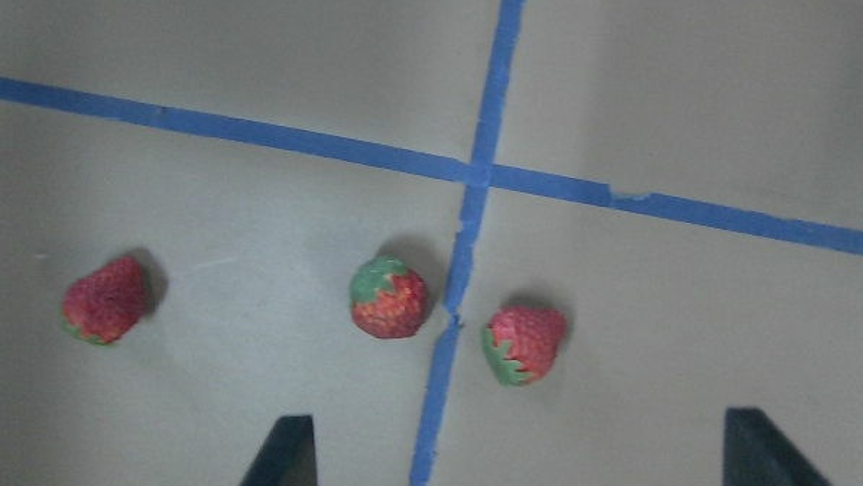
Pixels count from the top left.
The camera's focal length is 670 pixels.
[INFO] fingertips to the strawberry at pixel 522,336 along approach axis (centimeters): 10.2
[INFO] side offset the strawberry at pixel 522,336 (centimeters): 0.9 to the right
